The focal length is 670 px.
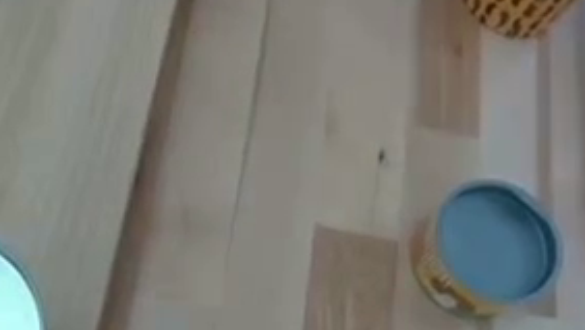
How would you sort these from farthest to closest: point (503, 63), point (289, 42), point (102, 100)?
point (503, 63) > point (289, 42) > point (102, 100)

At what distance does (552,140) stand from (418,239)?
117 mm

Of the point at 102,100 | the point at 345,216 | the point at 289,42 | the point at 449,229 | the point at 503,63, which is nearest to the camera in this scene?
the point at 102,100

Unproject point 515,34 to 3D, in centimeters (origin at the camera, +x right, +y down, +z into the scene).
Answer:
(13.3, -7.8, 46.1)

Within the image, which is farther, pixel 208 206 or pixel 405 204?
pixel 405 204

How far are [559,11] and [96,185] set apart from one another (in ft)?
0.983

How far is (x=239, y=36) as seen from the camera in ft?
1.360

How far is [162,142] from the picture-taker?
0.370 meters

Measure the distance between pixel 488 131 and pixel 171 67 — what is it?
0.189 meters

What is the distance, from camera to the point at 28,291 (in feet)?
0.582

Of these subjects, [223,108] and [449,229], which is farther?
[223,108]

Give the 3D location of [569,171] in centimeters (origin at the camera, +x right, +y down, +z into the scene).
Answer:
(15.6, 0.6, 42.5)

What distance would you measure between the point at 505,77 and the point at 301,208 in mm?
160

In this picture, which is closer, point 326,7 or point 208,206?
point 208,206

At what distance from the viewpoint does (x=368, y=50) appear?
1.417 ft

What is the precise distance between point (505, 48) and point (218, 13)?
178 mm

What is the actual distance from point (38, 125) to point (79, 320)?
0.320 ft

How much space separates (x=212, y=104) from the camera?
1.274ft

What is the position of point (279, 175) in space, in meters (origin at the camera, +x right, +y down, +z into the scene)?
(-0.009, 0.006, 0.378)

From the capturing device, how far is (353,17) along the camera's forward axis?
441mm

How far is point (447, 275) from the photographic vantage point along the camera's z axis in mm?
343

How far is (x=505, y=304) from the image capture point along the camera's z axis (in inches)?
13.36

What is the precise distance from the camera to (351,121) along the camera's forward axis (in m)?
0.405
